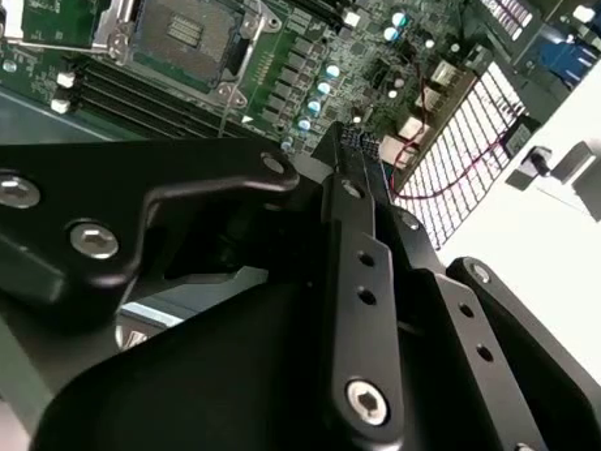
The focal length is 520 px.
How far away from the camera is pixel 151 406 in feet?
0.202

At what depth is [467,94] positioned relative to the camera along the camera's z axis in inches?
11.94

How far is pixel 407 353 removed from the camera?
9.4 centimetres

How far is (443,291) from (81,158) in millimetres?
71

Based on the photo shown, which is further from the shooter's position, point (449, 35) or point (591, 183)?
point (591, 183)

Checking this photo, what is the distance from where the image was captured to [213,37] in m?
0.326

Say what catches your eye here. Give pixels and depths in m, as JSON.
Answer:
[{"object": "socket", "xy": [188, 26], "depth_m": 0.323}]

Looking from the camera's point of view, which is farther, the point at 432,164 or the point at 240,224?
the point at 432,164

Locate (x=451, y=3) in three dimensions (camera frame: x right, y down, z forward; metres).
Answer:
(0.089, -0.131, 0.308)

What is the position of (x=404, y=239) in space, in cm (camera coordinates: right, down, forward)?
(2.5, 0.3, 12.3)

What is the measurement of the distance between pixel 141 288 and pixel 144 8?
0.272 metres

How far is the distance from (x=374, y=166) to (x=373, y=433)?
9.9 centimetres

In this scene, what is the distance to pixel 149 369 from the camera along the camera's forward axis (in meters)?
0.066

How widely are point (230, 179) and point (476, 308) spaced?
5.6 centimetres

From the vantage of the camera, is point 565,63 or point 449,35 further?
point 449,35

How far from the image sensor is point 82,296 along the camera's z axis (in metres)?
0.070

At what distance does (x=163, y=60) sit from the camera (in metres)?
0.336

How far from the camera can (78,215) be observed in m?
0.077
